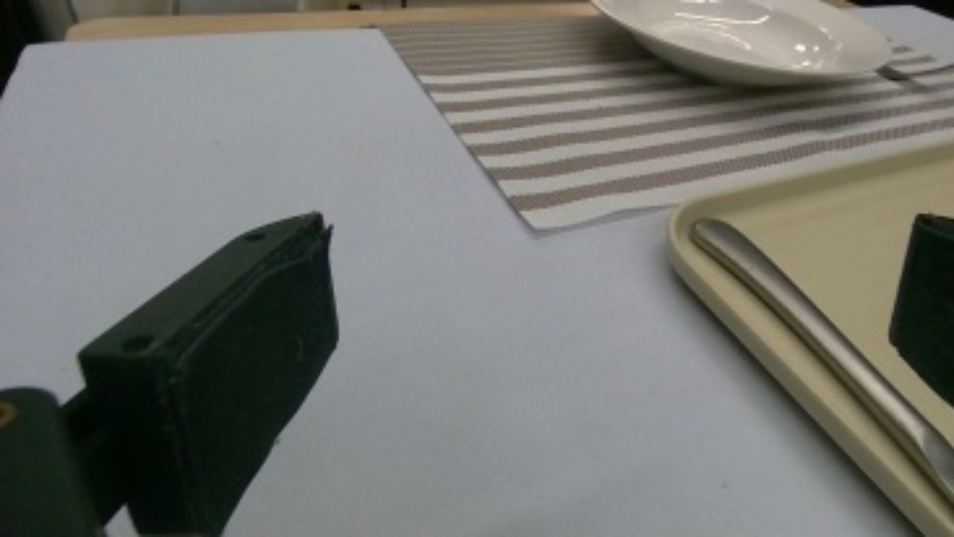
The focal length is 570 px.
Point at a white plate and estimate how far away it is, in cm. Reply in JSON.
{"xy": [733, 29], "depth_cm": 44.9}
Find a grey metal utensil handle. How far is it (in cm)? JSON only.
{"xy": [715, 235], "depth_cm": 22.3}
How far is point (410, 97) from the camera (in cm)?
30.5
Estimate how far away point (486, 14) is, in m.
0.497
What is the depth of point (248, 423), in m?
0.067
